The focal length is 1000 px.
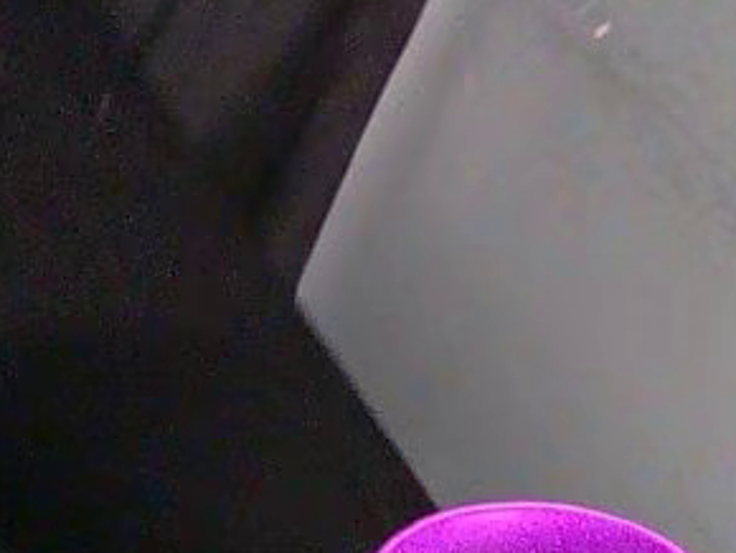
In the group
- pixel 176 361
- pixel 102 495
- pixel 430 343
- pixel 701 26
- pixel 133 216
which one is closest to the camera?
pixel 102 495

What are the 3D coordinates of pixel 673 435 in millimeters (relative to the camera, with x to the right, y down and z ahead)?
(229, 119, 734)

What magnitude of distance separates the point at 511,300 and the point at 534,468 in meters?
0.141

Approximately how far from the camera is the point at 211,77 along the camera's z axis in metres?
0.918

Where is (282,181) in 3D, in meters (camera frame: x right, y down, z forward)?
(-0.074, -0.086, 0.904)

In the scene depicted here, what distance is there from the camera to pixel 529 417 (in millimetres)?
834

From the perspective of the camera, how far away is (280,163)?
90.4cm

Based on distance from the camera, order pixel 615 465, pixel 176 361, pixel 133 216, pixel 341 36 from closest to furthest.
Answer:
pixel 176 361, pixel 133 216, pixel 615 465, pixel 341 36

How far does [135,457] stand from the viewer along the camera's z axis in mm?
460

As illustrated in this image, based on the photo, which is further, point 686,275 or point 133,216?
point 686,275

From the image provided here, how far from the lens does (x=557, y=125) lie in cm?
82.1

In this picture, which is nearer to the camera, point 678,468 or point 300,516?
point 300,516

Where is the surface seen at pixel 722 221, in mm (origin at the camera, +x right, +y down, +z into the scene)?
(258, -40, 708)

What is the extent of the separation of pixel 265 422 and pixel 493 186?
424mm

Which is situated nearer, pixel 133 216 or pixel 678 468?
pixel 133 216

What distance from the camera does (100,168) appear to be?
611 millimetres

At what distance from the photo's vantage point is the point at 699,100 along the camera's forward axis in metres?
0.725

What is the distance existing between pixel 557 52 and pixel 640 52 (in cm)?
8.3

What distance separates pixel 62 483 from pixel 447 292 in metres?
0.517

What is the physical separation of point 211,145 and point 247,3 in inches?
5.25

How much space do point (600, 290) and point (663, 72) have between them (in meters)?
0.178

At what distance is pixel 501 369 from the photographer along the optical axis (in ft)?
2.810

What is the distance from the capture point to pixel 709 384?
71.4cm
